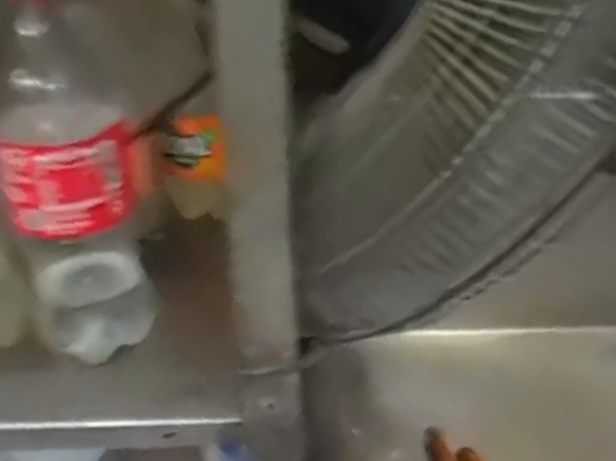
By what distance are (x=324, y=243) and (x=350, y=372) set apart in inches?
15.72

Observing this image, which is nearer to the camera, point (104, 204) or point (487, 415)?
point (104, 204)

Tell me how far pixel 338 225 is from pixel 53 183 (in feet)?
0.657

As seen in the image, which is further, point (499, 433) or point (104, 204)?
point (499, 433)

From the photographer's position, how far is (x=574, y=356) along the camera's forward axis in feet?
3.033

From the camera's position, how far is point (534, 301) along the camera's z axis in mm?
1169

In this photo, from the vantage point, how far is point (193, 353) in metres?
0.707

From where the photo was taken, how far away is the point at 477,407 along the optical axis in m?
0.928

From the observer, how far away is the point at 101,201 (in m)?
0.499

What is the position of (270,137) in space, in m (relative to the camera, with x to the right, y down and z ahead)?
(-0.021, -0.052, 0.382)

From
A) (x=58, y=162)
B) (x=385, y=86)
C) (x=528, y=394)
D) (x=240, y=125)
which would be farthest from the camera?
(x=528, y=394)

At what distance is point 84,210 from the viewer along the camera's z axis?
0.496 metres

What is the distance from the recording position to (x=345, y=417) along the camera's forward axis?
32.08 inches

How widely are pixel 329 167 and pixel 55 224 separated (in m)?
0.201

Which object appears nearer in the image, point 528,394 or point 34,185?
point 34,185

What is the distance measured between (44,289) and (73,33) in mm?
243

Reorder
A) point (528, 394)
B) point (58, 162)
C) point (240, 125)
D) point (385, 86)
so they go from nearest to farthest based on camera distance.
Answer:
point (240, 125) → point (385, 86) → point (58, 162) → point (528, 394)

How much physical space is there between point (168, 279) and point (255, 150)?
348mm

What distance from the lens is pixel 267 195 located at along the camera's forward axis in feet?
1.317

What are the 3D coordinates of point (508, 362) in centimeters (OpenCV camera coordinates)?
(26.8, 17.8, 92.9)

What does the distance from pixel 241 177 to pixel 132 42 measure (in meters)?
0.293

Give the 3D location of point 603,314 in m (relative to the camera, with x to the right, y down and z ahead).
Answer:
(0.479, 0.137, 1.136)

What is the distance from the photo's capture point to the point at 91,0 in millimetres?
616
